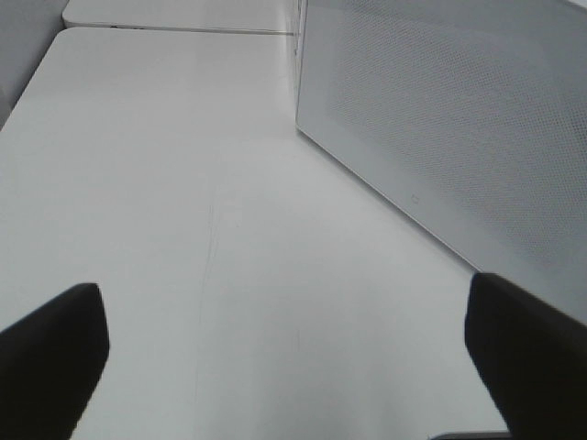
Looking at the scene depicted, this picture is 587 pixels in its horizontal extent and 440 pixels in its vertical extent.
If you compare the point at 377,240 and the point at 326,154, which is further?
the point at 326,154

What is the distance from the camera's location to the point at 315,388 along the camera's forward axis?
1.169 feet

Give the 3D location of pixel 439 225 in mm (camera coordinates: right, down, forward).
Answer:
(146, 26, 448)

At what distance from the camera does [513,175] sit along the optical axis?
35.2cm

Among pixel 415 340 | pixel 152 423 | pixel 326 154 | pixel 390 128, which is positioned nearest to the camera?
pixel 152 423

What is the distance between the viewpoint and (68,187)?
48.6 cm

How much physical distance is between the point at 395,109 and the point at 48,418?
1.241 ft

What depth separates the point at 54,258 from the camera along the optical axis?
0.43m

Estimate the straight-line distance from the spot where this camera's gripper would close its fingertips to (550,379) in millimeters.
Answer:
60

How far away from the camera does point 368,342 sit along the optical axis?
382mm

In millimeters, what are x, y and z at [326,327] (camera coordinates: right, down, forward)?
(29, 110, 390)

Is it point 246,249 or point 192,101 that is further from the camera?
point 192,101

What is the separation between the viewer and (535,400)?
0.308 feet

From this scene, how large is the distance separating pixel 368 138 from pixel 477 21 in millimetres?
167

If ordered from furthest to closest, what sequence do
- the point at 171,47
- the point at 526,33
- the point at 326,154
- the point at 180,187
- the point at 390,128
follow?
the point at 171,47
the point at 326,154
the point at 180,187
the point at 390,128
the point at 526,33

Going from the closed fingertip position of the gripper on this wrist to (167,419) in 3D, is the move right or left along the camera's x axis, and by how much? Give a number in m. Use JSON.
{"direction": "left", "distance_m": 0.092}

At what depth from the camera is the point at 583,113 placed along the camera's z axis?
0.953 ft

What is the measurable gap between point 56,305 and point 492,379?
103mm

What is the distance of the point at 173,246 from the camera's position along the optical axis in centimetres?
44.0

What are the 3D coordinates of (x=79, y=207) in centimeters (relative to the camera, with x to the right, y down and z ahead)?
(-21.8, 0.8, 46.8)

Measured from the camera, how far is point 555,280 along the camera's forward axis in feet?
1.20

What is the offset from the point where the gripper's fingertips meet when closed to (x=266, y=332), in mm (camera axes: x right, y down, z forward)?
(-21, 81, 265)

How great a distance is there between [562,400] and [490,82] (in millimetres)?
293

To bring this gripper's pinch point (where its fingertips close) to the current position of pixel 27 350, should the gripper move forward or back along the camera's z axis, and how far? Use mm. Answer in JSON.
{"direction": "back", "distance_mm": 34}

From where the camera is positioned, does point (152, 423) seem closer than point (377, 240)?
Yes

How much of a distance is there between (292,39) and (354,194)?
0.33 m

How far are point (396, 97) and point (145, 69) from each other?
0.39 meters
